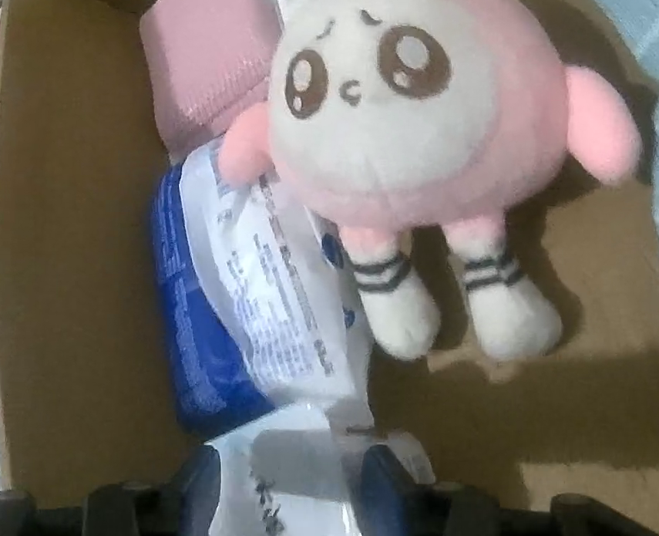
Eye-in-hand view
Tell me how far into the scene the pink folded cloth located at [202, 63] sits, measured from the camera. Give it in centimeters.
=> Approximately 26.8 centimeters.
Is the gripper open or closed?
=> It's open
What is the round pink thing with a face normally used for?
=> Playing or cuddling
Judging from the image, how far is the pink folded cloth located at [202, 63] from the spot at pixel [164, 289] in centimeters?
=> Approximately 11.6 centimeters.
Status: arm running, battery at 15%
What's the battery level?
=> The battery is at 15%.
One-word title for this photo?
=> Plushie
